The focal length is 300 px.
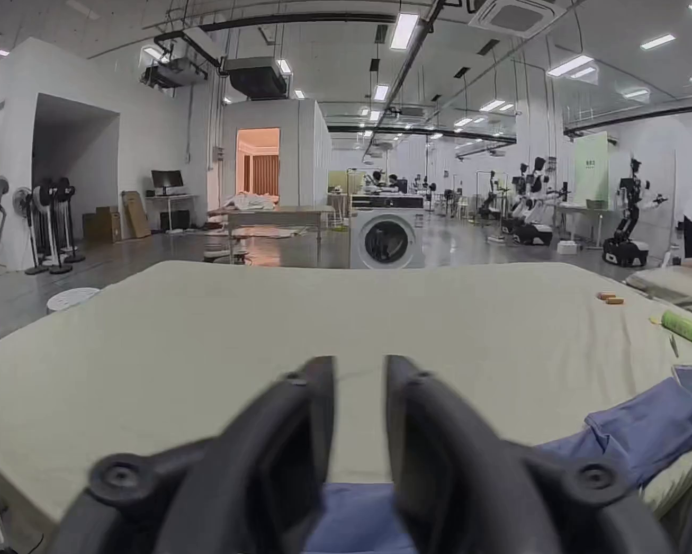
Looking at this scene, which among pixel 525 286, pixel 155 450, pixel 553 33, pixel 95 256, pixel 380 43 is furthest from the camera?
pixel 380 43

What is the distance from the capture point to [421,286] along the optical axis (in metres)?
1.058

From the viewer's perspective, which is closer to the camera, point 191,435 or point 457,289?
point 191,435

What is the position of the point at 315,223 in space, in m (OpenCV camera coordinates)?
(-0.247, -0.425, 2.359)

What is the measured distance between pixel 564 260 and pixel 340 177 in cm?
622.0

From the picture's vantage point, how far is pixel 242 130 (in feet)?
21.771

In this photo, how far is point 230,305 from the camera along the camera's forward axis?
0.859m

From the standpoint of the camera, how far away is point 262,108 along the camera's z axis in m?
6.424

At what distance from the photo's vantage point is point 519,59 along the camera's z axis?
17.861 ft

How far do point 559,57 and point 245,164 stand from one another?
9.197 m

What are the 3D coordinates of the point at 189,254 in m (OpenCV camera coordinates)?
(-2.206, -0.256, 3.888)

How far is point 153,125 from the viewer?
16.118 ft

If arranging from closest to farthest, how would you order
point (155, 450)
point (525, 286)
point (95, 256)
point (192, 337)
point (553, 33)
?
point (155, 450) → point (192, 337) → point (525, 286) → point (95, 256) → point (553, 33)

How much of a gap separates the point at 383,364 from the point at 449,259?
3524mm

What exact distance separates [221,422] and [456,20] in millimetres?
8374

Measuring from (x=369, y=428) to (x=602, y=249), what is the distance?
19.508 ft

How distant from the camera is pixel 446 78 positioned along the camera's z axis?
7.924m

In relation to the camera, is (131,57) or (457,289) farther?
(131,57)

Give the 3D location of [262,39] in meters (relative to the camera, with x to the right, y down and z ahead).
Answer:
(-2.472, -6.536, 6.393)

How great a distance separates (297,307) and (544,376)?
0.659 meters

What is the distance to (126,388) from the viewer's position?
17.20 inches

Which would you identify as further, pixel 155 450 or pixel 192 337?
pixel 192 337

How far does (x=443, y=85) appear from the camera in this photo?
26.330ft
